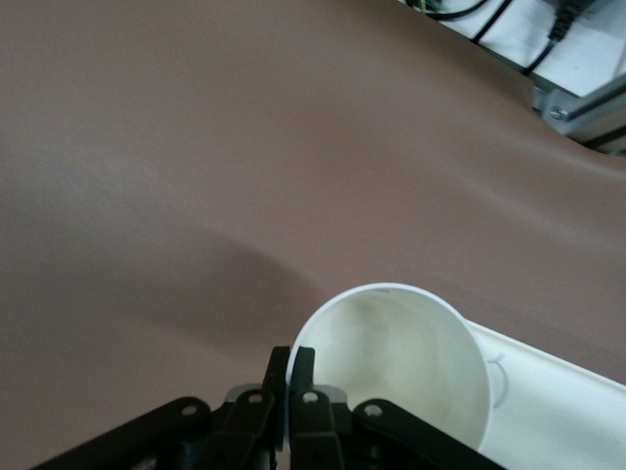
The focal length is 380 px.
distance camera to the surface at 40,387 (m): 0.269
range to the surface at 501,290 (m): 0.306
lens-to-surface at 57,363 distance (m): 0.272
